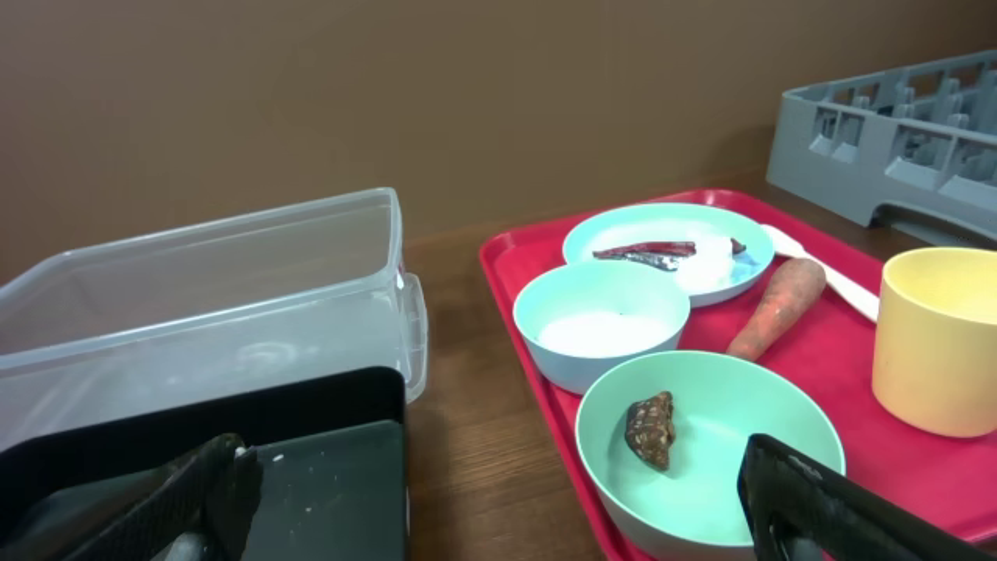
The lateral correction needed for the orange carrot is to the right.
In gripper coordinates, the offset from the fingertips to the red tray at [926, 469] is 0.222 meters to the right, 0.130 meters down and 0.120 meters forward.
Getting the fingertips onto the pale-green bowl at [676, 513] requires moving 0.092 meters to the right, 0.148 meters down and 0.109 meters forward.
